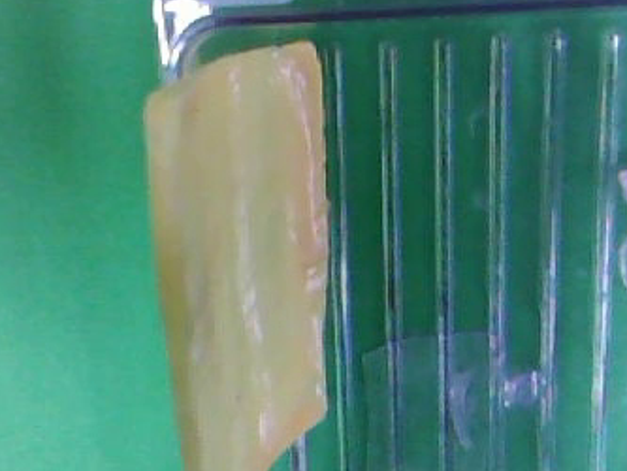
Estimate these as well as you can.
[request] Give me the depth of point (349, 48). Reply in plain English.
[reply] Somewhere near 0.185 metres.
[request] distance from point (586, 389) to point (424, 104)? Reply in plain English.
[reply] I get 0.073 metres.
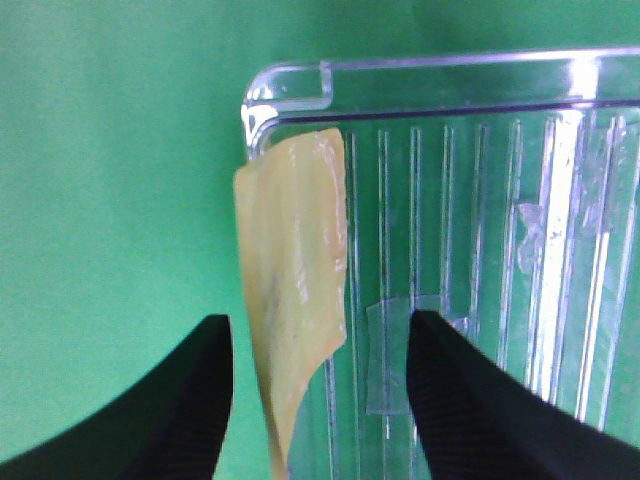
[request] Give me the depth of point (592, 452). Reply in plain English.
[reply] Somewhere near 0.064 metres.
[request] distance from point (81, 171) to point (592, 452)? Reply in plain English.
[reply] I get 0.165 metres.
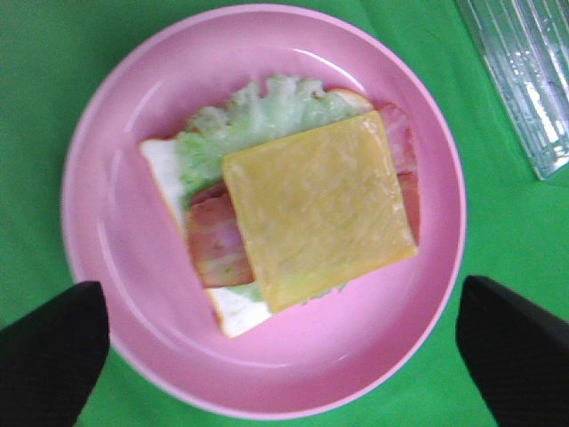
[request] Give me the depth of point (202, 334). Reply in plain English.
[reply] Somewhere near 0.234 metres.
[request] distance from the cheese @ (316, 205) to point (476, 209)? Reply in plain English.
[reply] I get 0.137 metres.
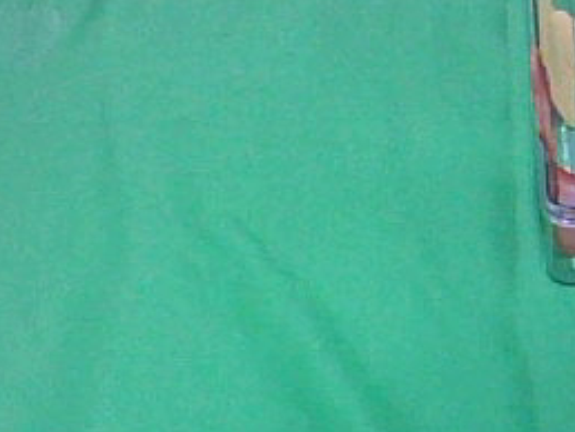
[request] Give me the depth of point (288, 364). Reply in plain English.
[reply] Somewhere near 0.428 metres.
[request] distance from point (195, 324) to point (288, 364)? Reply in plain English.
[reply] I get 0.044 metres.
